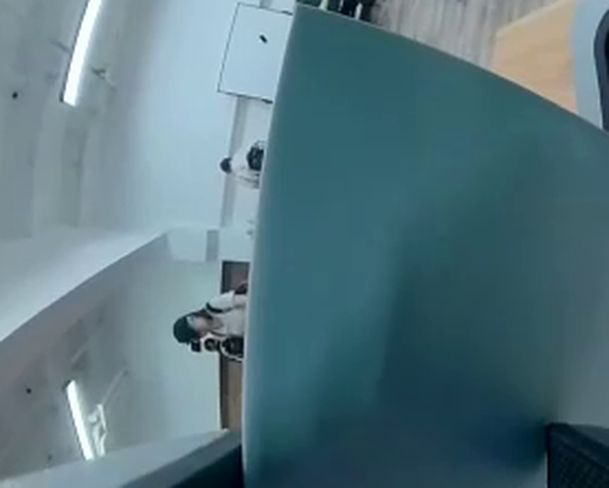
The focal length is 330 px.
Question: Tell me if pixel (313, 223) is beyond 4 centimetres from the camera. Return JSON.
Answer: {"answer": true}

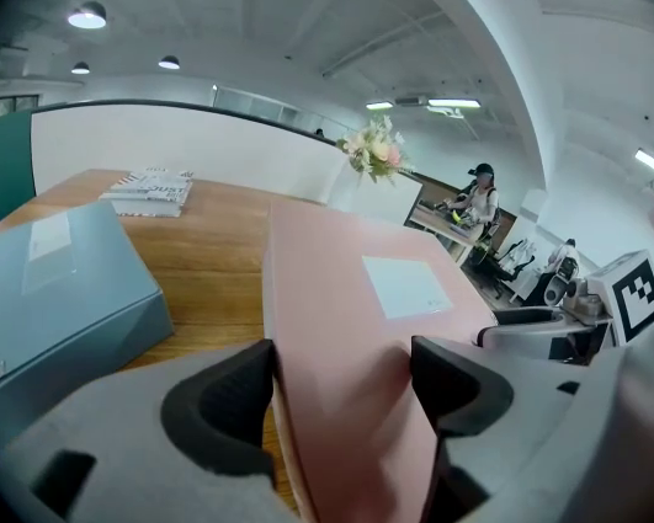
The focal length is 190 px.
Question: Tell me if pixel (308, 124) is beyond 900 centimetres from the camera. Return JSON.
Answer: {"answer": false}

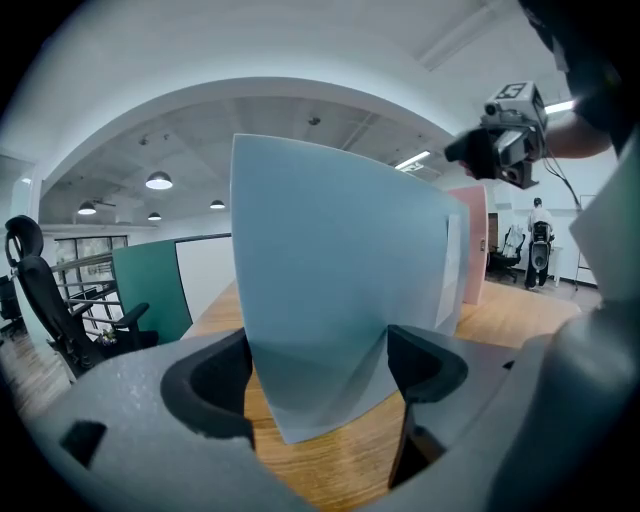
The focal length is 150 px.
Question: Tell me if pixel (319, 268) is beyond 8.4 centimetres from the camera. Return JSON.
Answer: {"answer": false}

